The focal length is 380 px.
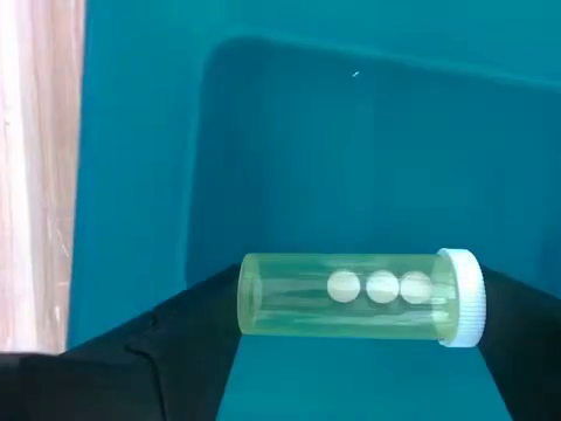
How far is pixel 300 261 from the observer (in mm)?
101

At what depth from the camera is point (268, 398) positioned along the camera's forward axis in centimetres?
16.1

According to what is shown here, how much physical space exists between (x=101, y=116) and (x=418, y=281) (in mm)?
96

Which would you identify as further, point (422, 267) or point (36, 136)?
point (36, 136)

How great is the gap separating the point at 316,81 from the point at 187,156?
0.057 meters

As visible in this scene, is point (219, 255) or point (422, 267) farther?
point (219, 255)

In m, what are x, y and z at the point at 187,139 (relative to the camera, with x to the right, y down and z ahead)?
(-0.035, -0.027, 0.147)

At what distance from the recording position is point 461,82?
0.480 feet

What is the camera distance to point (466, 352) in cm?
15.9

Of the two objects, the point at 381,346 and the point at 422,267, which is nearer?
the point at 422,267

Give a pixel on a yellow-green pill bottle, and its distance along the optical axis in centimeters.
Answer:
(353, 296), 9.5 centimeters

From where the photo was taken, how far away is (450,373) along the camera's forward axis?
16.0 cm

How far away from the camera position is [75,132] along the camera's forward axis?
15.0cm

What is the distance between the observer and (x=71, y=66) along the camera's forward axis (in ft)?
0.481

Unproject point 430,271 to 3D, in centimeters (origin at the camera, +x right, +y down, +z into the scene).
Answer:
(3.9, 1.6, 9.6)

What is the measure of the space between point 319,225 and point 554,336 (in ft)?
0.318

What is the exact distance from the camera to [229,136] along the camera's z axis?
0.488 feet

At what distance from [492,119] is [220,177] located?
11.3 cm
